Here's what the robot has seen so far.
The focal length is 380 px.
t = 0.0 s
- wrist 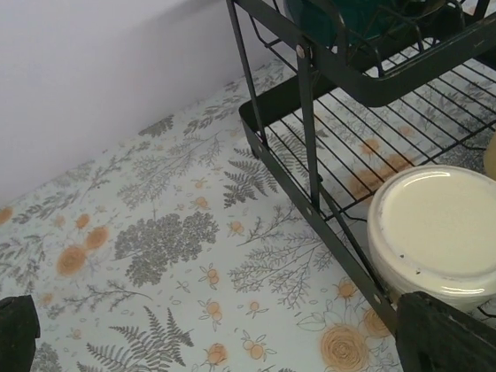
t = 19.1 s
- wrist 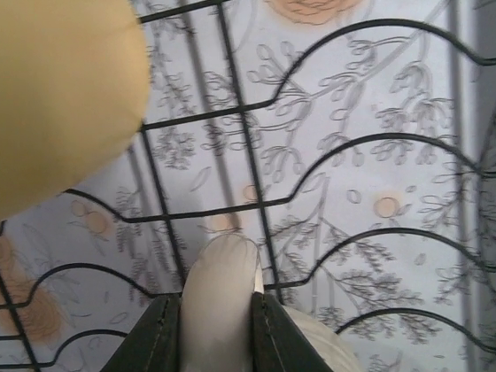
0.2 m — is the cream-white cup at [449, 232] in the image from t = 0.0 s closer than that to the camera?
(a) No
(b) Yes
(a) No

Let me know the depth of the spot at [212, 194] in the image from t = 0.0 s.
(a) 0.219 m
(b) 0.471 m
(b) 0.471 m

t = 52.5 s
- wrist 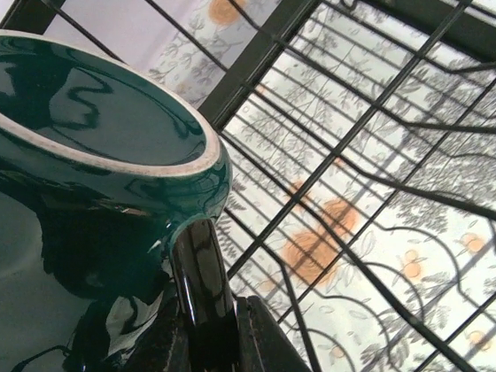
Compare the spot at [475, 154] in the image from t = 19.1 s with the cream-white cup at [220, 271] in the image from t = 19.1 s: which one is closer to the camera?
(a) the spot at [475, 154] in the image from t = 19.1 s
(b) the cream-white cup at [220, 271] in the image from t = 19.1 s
(b) the cream-white cup at [220, 271] in the image from t = 19.1 s

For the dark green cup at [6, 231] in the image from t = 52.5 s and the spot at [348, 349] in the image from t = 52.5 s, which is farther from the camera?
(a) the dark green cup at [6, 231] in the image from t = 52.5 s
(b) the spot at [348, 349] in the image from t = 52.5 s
(b) the spot at [348, 349] in the image from t = 52.5 s

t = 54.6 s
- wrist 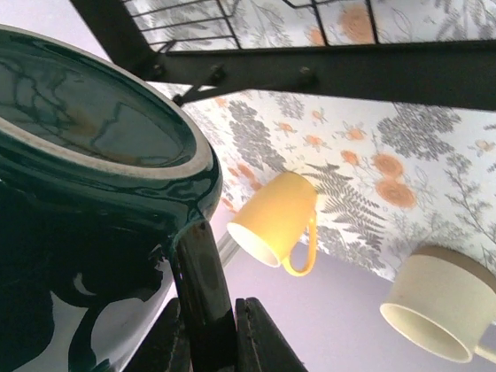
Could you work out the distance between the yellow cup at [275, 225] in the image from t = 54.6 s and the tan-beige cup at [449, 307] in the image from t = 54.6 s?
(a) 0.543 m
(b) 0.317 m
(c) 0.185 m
(c) 0.185 m

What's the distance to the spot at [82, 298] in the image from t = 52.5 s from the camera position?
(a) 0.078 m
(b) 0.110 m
(a) 0.078 m

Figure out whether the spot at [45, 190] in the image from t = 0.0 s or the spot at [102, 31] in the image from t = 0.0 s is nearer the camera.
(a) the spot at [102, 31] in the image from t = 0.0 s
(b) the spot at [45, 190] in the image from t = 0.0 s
(a) the spot at [102, 31] in the image from t = 0.0 s

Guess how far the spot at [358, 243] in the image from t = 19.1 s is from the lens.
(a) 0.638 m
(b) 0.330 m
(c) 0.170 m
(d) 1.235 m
(c) 0.170 m

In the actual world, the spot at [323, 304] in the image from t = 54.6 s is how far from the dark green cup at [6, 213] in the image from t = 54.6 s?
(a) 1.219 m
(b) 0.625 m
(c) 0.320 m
(b) 0.625 m

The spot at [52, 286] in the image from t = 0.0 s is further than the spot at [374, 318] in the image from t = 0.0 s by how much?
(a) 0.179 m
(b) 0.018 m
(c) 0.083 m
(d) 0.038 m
(c) 0.083 m

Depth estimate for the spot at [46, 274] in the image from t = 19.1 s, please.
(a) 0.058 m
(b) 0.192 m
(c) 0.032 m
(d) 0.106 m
(b) 0.192 m

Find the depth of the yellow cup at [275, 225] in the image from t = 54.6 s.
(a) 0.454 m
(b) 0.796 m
(a) 0.454 m

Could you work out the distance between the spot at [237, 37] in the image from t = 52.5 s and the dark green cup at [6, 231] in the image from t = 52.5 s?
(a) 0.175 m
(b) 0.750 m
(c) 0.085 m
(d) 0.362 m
(d) 0.362 m

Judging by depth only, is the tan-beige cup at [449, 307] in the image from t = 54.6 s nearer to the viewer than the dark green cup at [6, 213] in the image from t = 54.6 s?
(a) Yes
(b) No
(b) No

